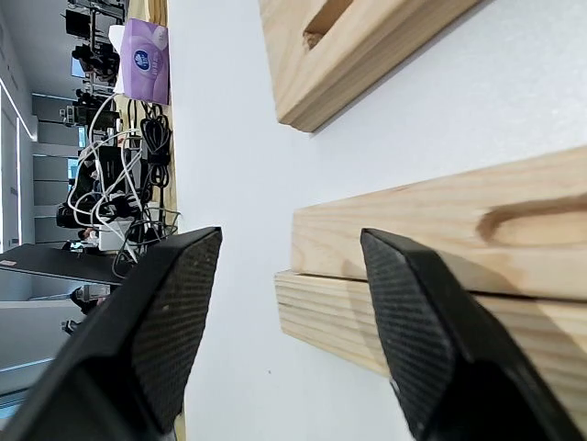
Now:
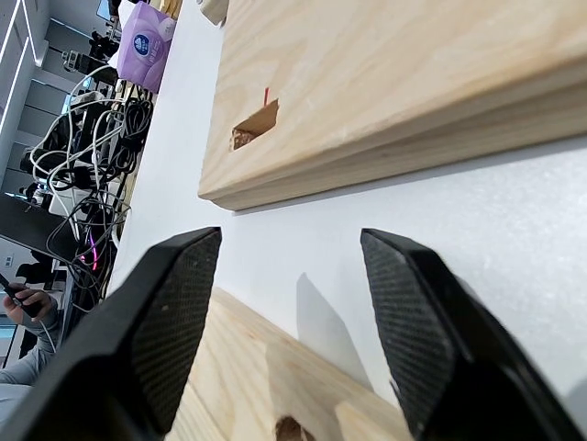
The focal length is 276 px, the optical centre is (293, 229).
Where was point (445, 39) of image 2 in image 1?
out of view
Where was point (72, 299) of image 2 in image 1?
hidden
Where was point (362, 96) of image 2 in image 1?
out of view
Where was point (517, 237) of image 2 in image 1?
out of view
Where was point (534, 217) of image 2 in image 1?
out of view
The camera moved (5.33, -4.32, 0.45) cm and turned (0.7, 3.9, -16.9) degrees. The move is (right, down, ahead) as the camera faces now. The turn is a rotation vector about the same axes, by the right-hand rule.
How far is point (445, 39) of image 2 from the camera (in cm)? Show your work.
In image 1: out of view, so can't triangulate
Estimated depth ≈ 6.5 cm
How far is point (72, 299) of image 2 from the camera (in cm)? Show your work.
In image 1: hidden, so can't triangulate
Estimated depth ≈ 53.0 cm
